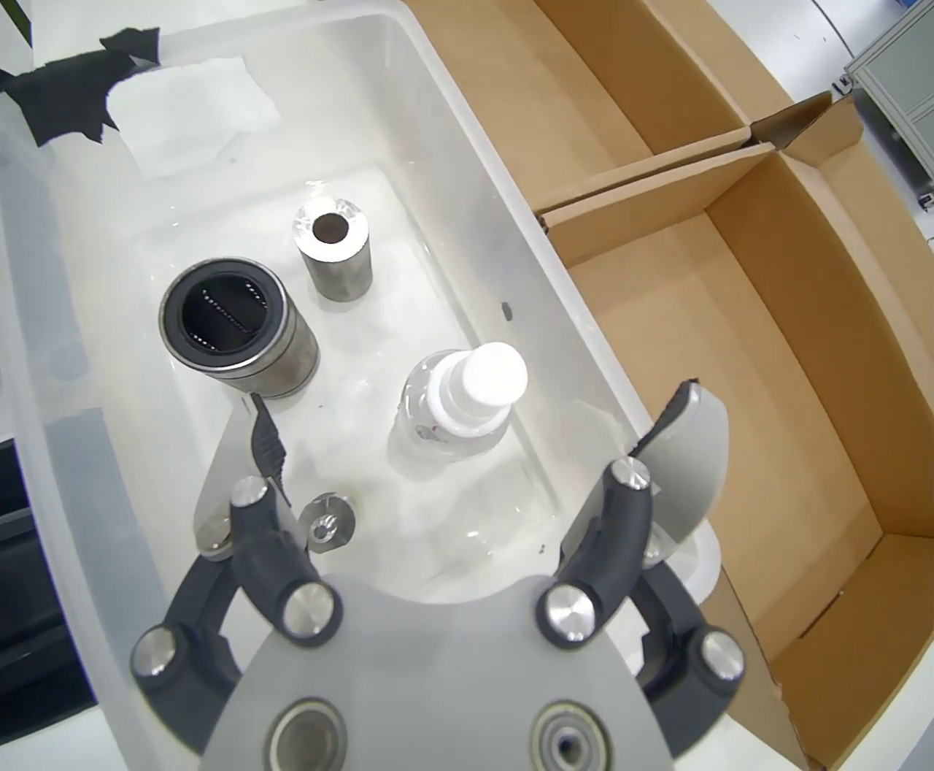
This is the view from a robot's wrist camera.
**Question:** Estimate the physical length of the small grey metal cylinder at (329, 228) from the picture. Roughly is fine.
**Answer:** 2 inches

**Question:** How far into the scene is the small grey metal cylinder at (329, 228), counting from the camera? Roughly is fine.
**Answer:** 7 inches

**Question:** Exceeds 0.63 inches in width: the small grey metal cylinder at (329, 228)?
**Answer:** yes

